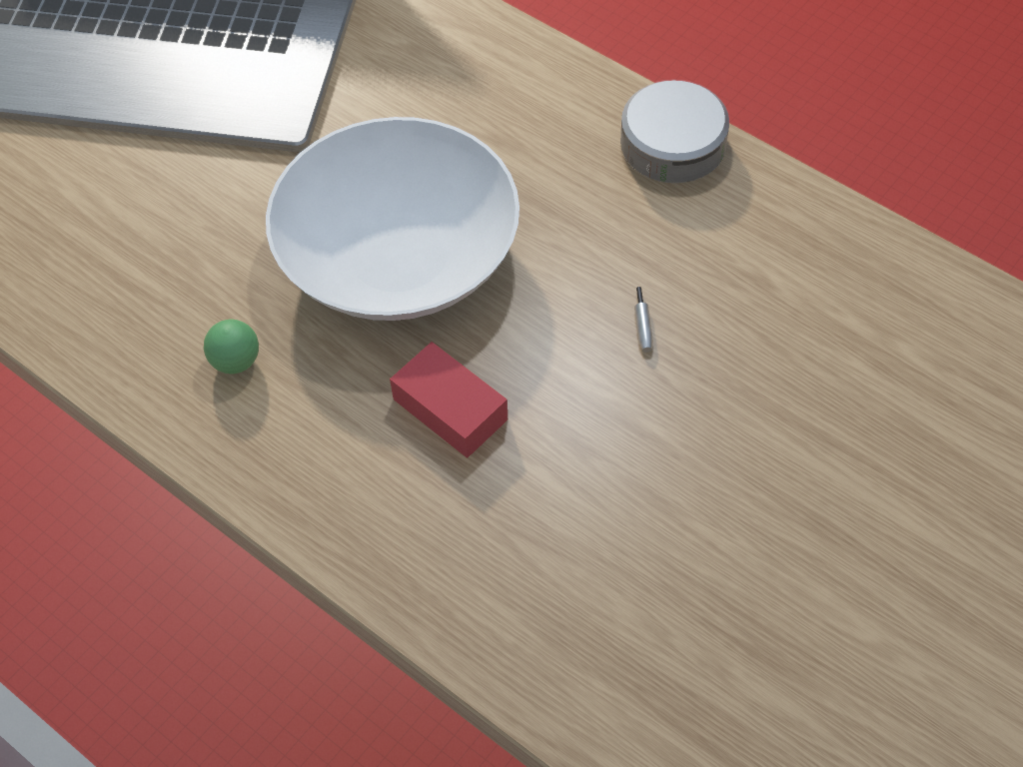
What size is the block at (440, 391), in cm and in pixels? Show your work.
Actual size ~ 7.9 cm
Edge pixels: (406, 364), (493, 433)
Size in the image = sqrt((493 - 406)**2 + (433 - 364)**2) = 111 px
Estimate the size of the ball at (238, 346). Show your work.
Actual size ~ 3.8 cm
Edge pixels: (204, 346), (258, 346)
Size in the image = 258 - 204 = 54 px
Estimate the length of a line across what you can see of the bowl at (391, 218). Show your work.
Actual size ~ 18.8 cm
Edge pixels: (266, 218), (517, 218)
Size in the image = 517 - 266 = 251 px
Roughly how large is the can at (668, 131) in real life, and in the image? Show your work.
Actual size ~ 8.3 cm
Edge pixels: (622, 128), (727, 135)
Size in the image = sqrt((727 - 622)**2 + (135 - 128)**2) = 105 px
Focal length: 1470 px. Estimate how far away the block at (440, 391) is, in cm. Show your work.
Depth = focal length * actual size / size in the image = 1470 * 7.9 / 111 = 104.6 cm
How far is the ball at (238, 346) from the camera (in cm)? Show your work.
Depth = focal length * actual size / size in the image = 1470 * 3.8 / 54 = 103.4 cm
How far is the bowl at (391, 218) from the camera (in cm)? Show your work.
Depth = focal length * actual size / size in the image = 1470 * 18.8 / 251 = 110.1 cm
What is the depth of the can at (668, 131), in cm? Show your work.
Depth = focal length * actual size / size in the image = 1470 * 8.3 / 105 = 116.2 cm
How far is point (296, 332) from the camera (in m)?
1.103
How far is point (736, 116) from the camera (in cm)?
232.7
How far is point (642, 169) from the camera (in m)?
1.166
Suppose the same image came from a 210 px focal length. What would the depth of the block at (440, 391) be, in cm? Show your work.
Depth = focal length * actual size / size in the image = 210 * 7.9 / 111 = 14.9 cm
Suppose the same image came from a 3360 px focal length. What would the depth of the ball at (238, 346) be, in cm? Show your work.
Depth = focal length * actual size / size in the image = 3360 * 3.8 / 54 = 236.4 cm
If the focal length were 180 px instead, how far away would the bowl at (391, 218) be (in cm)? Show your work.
Depth = focal length * actual size / size in the image = 180 * 18.8 / 251 = 13.5 cm
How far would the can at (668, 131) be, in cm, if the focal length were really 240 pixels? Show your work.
Depth = focal length * actual size / size in the image = 240 * 8.3 / 105 = 19.0 cm
